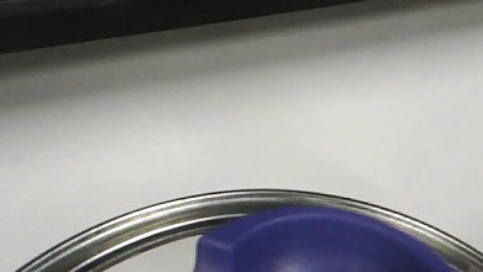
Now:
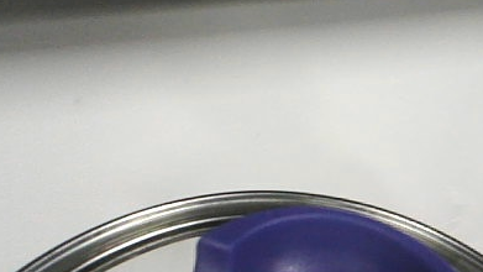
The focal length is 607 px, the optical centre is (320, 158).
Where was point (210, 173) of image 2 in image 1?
hidden
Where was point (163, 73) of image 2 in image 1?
[102, 127]
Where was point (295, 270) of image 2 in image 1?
moved
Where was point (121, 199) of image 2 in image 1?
hidden
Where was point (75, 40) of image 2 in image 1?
[8, 102]
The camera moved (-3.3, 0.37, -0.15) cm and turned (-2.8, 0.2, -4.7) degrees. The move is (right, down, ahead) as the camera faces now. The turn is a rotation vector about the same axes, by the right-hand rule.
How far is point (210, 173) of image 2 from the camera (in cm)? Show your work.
Match in image 1: hidden, so can't triangulate
Depth ≈ 38.9 cm
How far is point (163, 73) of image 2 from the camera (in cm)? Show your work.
Match in image 1: (102, 127)
Lens distortion: small
Without the rotation = (102, 127) rotated by (2.8, -0.2, 4.7) degrees = (103, 79)
Disparity in x = 103 − 163 = -60 px
Pixels from centre = 103 − 320 = -217 px
Depth = (focal length × move right − pixels from centre × move ahead) ÷ disparity = (607 × (-3.3) − (-217) × (-0.15)) ÷ (-60) = (-2003.1 − 32.55) ÷ (-60) = -2035.65 ÷ (-60) = 33.9 cm
